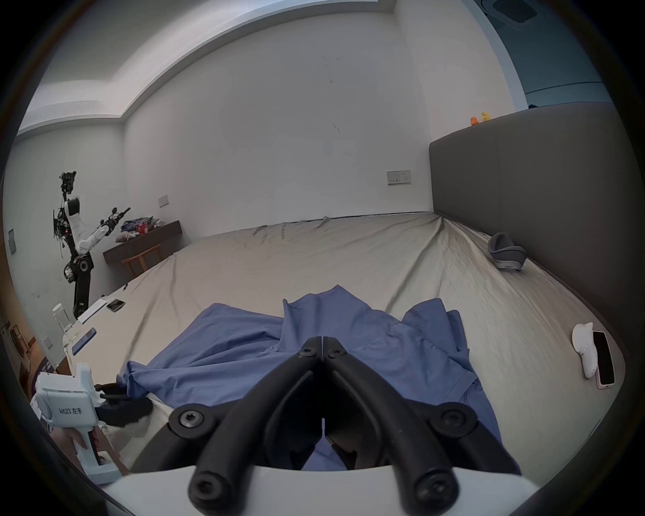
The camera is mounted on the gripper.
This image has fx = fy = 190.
Q: Which lies at a shorter distance from the camera: the surface at x=258, y=223 or the surface at x=255, y=282?
A: Pretty sure it's the surface at x=255, y=282.
Q: I need to know which is nearer the camera, the surface at x=353, y=275 or the surface at x=341, y=115.
A: The surface at x=353, y=275 is closest.
Q: If you stretched a string from the surface at x=258, y=223 straight to the surface at x=326, y=118, how long would it be? Measure in cm. A rough figure will do.
A: Around 94 cm.
Q: Distance, the surface at x=255, y=282 to the surface at x=231, y=128? Measure in cm. A rough figure will do.
A: 135 cm or so.
Q: What depth does the camera see the surface at x=278, y=342 at? Measure in cm. A rough figure will do.
A: 31 cm, roughly.
Q: Estimate depth: the surface at x=231, y=128. Measure in cm. A rough figure will do.
A: Depth: 117 cm.
Q: the camera and the surface at x=326, y=118 less than 180 cm apart? Yes or no?
A: yes
Q: Work out how far the surface at x=278, y=342 is from the surface at x=353, y=275. Measure in cm. A rough figure will do.
A: Straight line: 30 cm.
